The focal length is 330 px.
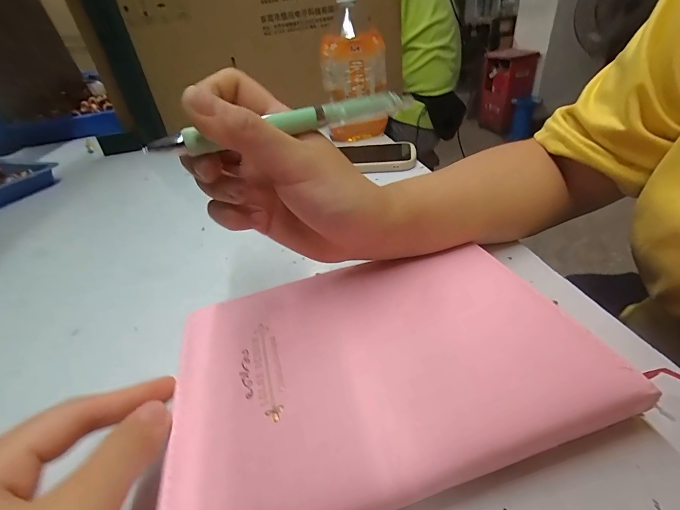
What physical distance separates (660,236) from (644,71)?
10.7 centimetres

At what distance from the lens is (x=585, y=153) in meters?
0.253

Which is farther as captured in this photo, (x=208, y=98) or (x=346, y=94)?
(x=346, y=94)

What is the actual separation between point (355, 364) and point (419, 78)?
3.529 ft

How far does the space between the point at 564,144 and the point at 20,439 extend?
358 millimetres

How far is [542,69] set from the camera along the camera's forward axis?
1970 mm

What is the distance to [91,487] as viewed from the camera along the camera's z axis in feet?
0.349

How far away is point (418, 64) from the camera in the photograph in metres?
1.022

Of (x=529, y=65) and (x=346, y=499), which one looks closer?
(x=346, y=499)

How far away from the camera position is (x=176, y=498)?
5.05 inches

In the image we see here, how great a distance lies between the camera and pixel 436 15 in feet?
3.293

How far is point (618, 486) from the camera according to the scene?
0.440 ft

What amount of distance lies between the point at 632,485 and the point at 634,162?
0.688 ft

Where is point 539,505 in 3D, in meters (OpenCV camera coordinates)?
(0.080, 0.100, 0.132)

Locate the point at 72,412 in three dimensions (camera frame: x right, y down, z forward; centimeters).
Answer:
(-11.1, 6.5, 13.8)

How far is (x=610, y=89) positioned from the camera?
237 mm

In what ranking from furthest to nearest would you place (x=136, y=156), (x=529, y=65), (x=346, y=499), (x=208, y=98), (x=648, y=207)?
(x=529, y=65) → (x=136, y=156) → (x=648, y=207) → (x=208, y=98) → (x=346, y=499)

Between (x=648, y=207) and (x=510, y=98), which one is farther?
(x=510, y=98)

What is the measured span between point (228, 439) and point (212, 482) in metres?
0.016

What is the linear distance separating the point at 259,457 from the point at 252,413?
2.1 centimetres

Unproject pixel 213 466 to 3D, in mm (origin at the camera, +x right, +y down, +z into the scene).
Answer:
(-51, 84, 133)

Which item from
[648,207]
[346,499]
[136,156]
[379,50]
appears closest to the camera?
[346,499]

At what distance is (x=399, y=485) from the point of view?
126 millimetres
